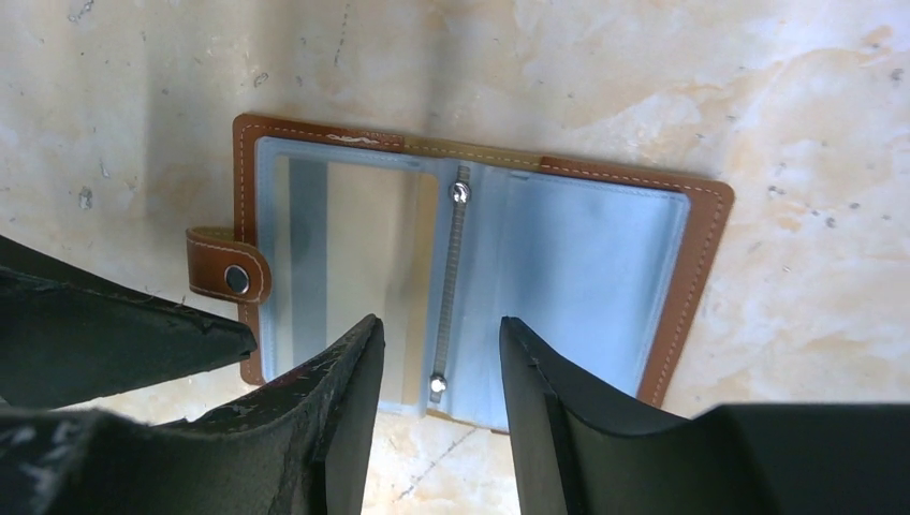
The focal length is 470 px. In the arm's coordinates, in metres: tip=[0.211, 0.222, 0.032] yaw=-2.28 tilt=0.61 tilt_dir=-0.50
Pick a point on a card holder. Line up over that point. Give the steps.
Card holder: pixel (472, 258)
Spot straight below the gripper: (451, 303)
Gap right in the image ≈ 0.008 m
Gap up in the image ≈ 0.017 m
Image right, in the arm's axes = (cos(yaw), sin(yaw)) = (cos(-2.28), sin(-2.28)) = (-0.651, -0.759)
Image up, in the arm's axes = (-sin(yaw), cos(yaw)) = (0.759, -0.651)
Move = gap right × image right + gap up × image up = 0.008 × (-0.651, -0.759) + 0.017 × (0.759, -0.651) = (0.008, -0.017) m
Target = tip + move = (0.211, 0.222) + (0.008, -0.017) = (0.219, 0.205) m
Distance to move = √(0.008² + (-0.017)²) = 0.019 m
Lined up already (within 0.02 m)? 0.019 < 0.02, so yes
